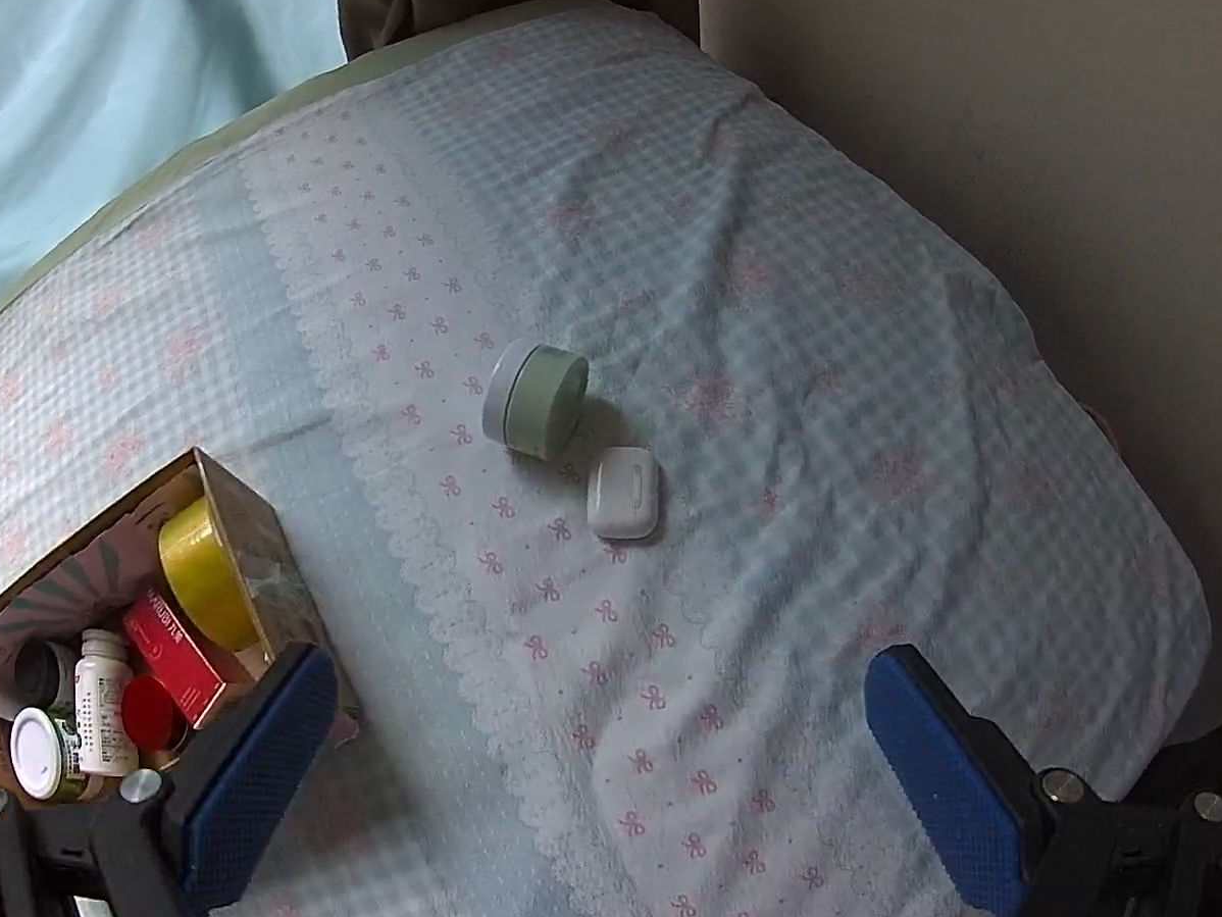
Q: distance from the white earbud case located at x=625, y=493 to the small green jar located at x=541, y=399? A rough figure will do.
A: Around 8 centimeters
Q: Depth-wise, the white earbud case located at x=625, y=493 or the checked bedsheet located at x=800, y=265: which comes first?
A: The white earbud case
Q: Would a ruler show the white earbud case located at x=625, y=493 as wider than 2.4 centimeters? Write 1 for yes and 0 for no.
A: 1
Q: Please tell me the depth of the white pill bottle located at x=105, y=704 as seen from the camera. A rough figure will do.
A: Around 31 centimeters
